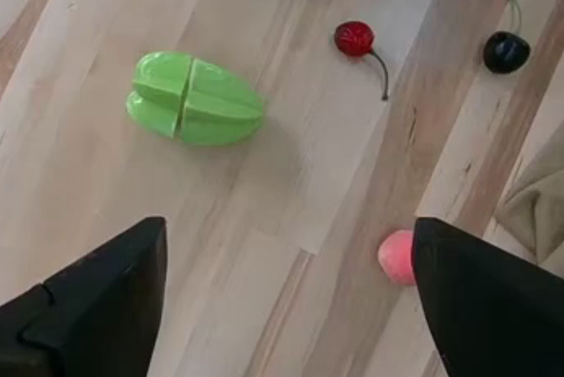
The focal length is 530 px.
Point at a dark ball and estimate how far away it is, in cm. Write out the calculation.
Pixel: (507, 51)
Endpoints: (485, 44), (523, 63)
Span in the image = √((523 − 485)² + (63 − 44)²) = 42 px
True span ≈ 2.5 cm
Depth = focal length × true span ÷ span in the image = 530 × 2.5 ÷ 42 = 31.5 cm
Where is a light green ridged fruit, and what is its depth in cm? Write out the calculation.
Pixel: (193, 102)
Endpoints: (133, 84), (263, 120)
Span in the image = √((263 − 133)² + (120 − 84)²) = 135 px
True span ≈ 7.6 cm
Depth = focal length × true span ÷ span in the image = 530 × 7.6 ÷ 135 = 29.8 cm
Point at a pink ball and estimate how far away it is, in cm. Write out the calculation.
Pixel: (396, 248)
Endpoints: (394, 234), (397, 283)
Span in the image = √((397 − 394)² + (283 − 234)²) = 49 px
True span ≈ 2.9 cm
Depth = focal length × true span ÷ span in the image = 530 × 2.9 ÷ 49 = 31.4 cm
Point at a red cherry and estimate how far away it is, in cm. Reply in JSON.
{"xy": [352, 36], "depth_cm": 31.6}
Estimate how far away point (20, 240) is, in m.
0.328
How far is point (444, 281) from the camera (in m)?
0.093
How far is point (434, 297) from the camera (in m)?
0.097
